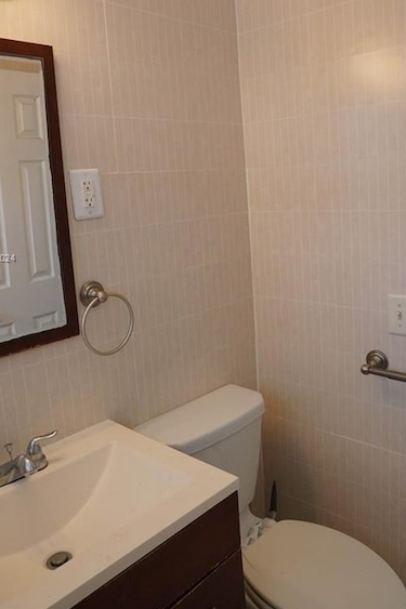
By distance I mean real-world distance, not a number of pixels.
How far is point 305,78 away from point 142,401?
1.11 m

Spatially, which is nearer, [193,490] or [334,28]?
[193,490]

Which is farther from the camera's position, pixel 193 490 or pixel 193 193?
pixel 193 193

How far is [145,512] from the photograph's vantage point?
1.12 metres

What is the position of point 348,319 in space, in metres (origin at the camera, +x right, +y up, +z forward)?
(0.47, -0.04, 1.68)

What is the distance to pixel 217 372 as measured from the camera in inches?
71.2

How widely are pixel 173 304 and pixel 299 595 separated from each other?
840mm

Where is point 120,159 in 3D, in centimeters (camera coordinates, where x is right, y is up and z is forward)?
(-23, 40, 143)

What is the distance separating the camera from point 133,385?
155cm

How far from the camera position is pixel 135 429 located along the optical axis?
1555 millimetres

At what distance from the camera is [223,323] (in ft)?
5.94

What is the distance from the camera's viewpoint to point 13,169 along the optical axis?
121 cm

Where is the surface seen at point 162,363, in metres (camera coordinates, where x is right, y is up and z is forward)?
(-0.12, -0.18, 1.62)

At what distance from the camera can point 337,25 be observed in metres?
1.48

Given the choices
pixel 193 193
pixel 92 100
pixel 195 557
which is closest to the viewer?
pixel 195 557

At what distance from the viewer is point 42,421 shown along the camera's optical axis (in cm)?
135

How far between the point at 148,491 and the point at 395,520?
0.92m

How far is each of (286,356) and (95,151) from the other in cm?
97

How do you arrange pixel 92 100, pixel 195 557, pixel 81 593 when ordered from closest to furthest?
pixel 81 593, pixel 195 557, pixel 92 100

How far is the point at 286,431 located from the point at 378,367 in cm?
49

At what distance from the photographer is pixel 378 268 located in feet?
5.11

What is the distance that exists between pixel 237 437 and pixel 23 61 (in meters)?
1.17

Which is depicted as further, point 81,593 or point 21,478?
point 21,478
